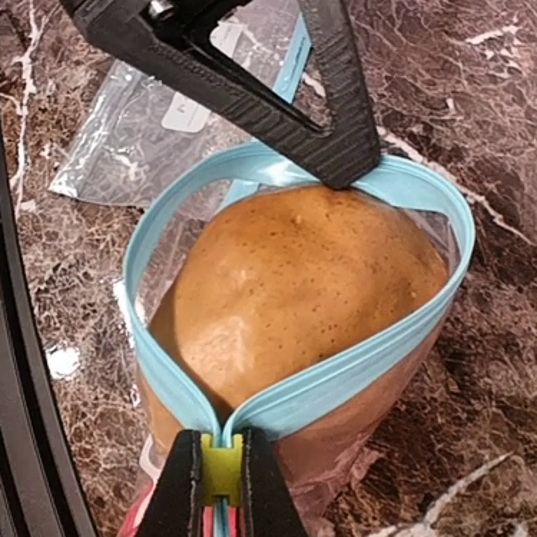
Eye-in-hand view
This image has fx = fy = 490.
I need to know whether the brown-tan fruit is less than 2 cm from the hand's fingertips. Answer yes or no.
No.
Sideways adjustment for the bag at 321,414?
2.0 cm to the right.
